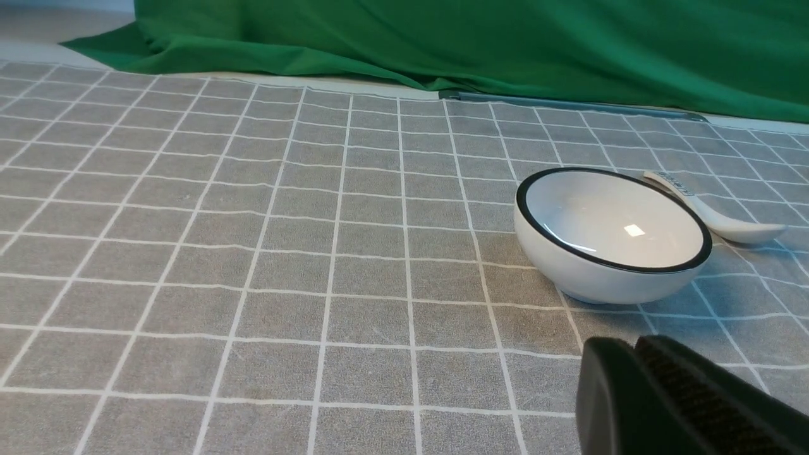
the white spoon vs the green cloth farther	the green cloth
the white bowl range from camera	0.381 m
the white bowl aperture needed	0.109 m
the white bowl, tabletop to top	0.053 m
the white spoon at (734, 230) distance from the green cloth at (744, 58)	0.306 m
